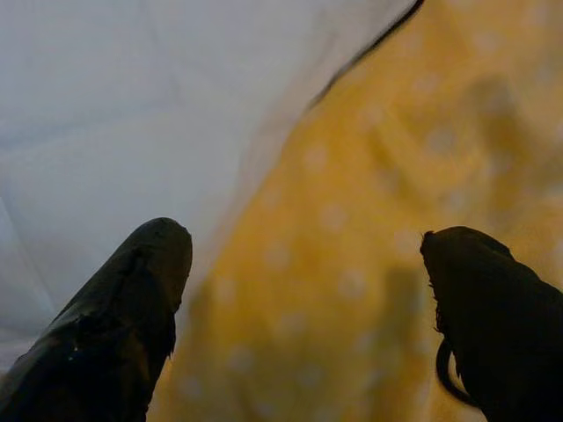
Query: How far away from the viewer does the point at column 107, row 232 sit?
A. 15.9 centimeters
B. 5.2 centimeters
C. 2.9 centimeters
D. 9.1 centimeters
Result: A. 15.9 centimeters
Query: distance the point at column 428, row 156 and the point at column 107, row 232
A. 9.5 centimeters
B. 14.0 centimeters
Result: B. 14.0 centimeters
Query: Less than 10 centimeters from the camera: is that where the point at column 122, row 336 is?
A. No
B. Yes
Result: B. Yes
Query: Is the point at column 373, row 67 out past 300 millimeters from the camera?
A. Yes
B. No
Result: B. No
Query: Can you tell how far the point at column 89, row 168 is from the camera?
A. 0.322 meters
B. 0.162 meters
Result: B. 0.162 meters
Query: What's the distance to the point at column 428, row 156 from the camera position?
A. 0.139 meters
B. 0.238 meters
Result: A. 0.139 meters
